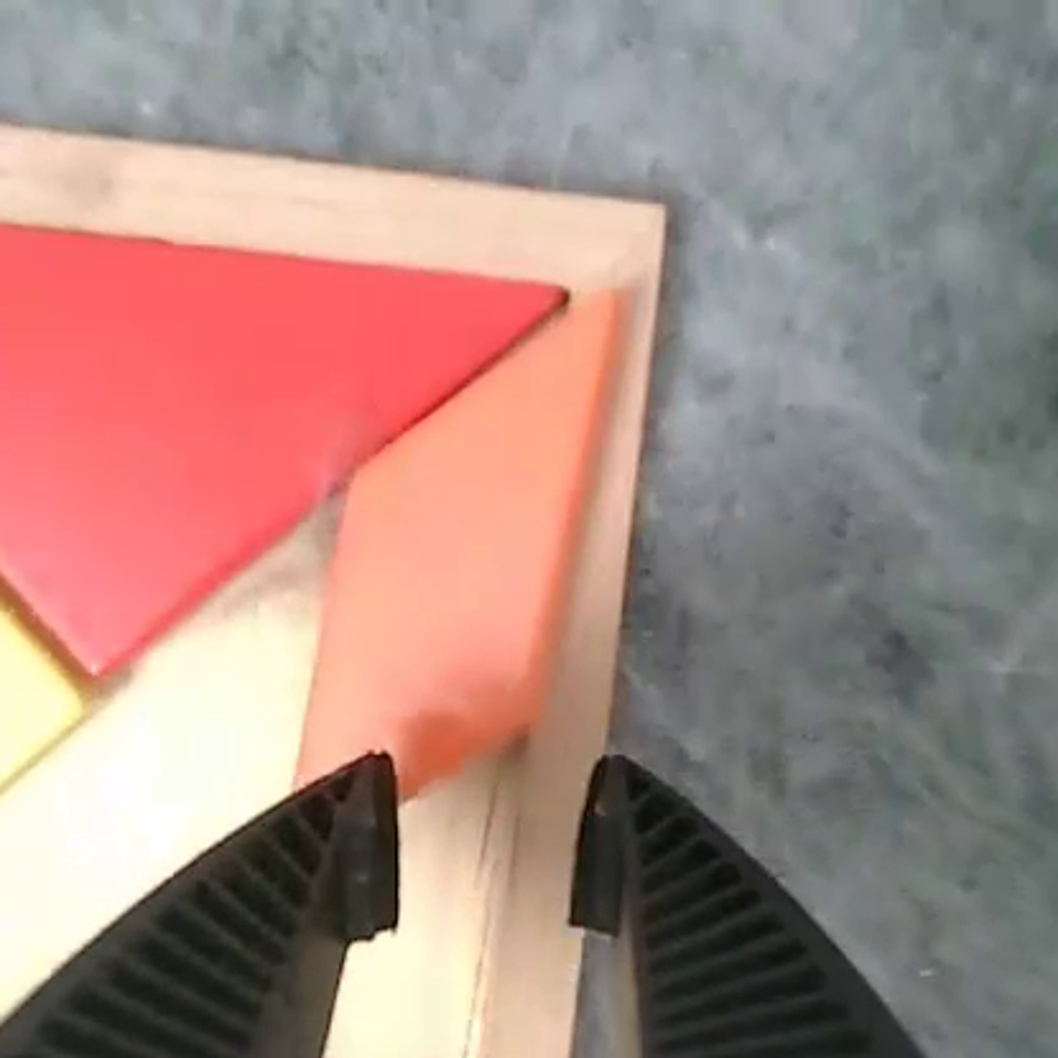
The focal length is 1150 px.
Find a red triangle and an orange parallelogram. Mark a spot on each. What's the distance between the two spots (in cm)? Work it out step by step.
Red triangle: pixel (128, 409), depth ~ 13.2 cm
Orange parallelogram: pixel (467, 582), depth ~ 13.4 cm
Gap in the image plane ~ 4.3 cm
Depth gap = 13.4 - 13.2 = 0.2 cm
Distance = sqrt(gap in the image plane**2 + depth gap**2) = sqrt(4.3**2 + 0.2**2) = 4.3 cm
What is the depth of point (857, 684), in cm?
14.7
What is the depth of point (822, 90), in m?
0.138
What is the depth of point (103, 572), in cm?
13.4
